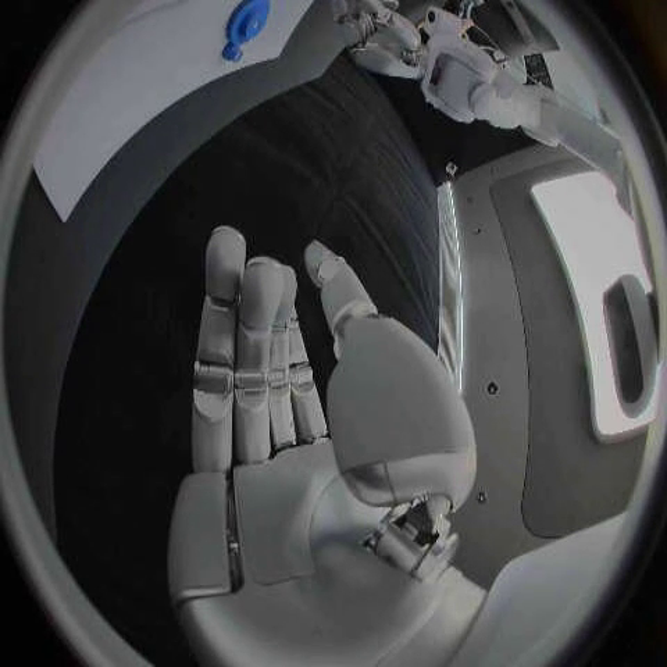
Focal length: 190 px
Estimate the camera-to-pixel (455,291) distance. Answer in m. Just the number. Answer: 1.83
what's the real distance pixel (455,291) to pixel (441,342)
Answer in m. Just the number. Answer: 0.56
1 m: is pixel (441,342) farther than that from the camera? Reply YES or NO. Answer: YES
